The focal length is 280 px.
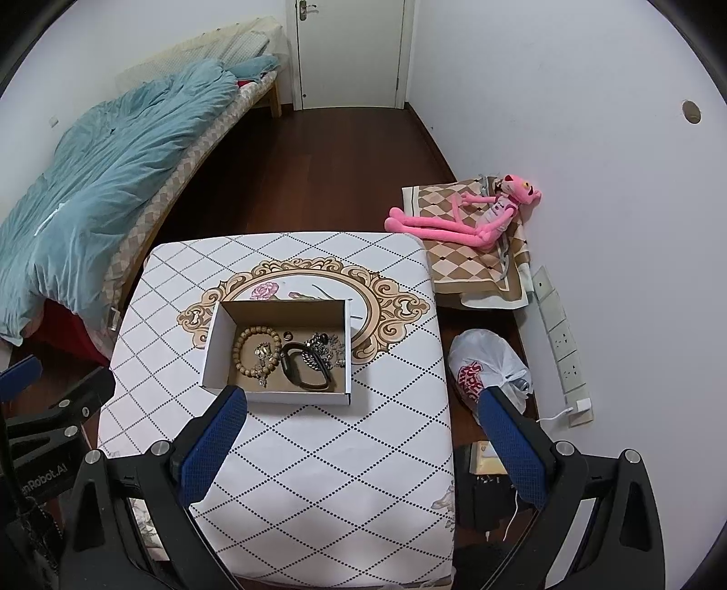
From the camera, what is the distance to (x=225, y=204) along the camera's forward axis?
49.29 inches

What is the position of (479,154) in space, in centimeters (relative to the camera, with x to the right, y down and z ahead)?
(49.3, -64.6, 97.2)

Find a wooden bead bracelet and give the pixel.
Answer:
(240,347)

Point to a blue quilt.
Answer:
(100, 181)

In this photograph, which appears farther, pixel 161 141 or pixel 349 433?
pixel 161 141

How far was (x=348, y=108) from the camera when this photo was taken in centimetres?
196.1

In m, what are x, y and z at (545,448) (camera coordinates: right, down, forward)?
(0.058, 0.044, 0.065)

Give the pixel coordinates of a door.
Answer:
[350, 49]

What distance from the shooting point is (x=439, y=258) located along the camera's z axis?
2.612 feet

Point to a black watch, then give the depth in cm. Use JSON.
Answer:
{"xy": [304, 370], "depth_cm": 37.8}

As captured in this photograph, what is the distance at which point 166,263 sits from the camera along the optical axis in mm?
474

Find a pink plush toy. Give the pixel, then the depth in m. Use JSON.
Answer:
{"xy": [500, 213], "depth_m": 0.722}

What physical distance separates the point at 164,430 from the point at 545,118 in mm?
1102

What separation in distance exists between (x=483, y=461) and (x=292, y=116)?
2504mm

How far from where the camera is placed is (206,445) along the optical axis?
0.073 metres

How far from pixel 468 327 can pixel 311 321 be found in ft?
2.128

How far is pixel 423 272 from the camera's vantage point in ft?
1.546

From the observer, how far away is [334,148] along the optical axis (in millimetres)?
1544

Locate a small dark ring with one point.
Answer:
(287, 336)

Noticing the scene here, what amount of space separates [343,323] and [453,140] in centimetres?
131.1

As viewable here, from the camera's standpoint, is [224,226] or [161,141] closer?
[161,141]

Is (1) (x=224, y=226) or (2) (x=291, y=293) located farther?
(1) (x=224, y=226)

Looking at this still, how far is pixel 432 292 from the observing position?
0.458m
